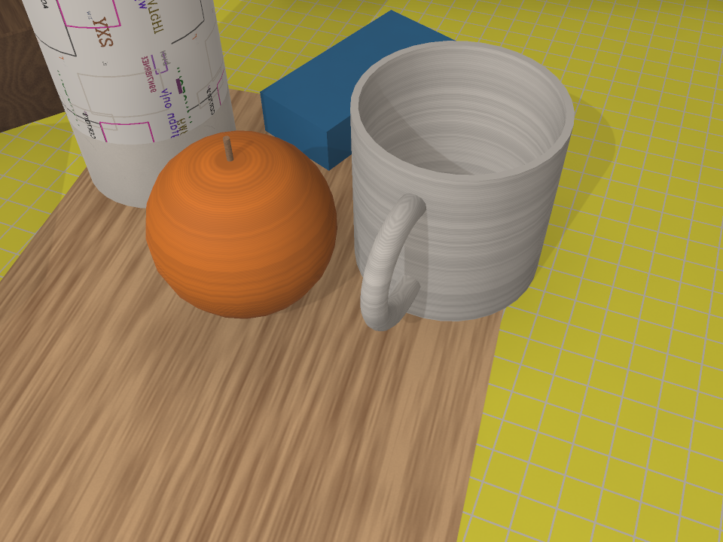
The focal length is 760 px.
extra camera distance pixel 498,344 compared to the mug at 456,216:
41 millimetres
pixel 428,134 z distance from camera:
345 millimetres
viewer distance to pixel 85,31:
292 millimetres
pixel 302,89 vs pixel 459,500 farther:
Pixel 302,89
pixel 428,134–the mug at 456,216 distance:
84 millimetres
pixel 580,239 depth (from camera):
350 millimetres
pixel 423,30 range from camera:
416 millimetres
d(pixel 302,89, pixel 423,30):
82 millimetres
